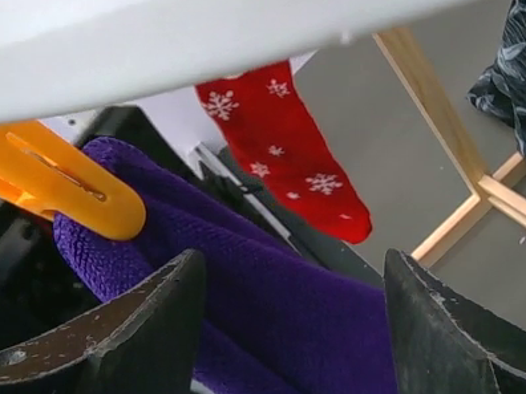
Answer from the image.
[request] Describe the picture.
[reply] A gripper's dark fingers are around a purple cloth held by an orange clip, with a red snowflake-patterned sock or stocking and a wooden frame beyond it.
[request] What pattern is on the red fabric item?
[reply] White snowflakes
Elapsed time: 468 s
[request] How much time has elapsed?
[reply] The elapsed time is 468 s.
[request] What distance separates the orange clip located at <28, 171> from the camera?
[reply] 13.0 centimetres
[request] Left of the end effector or right of it, where's the orange clip located at <28, 171>?
[reply] left
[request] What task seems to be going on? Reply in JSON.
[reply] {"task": "handling a purple cloth with a gripper"}
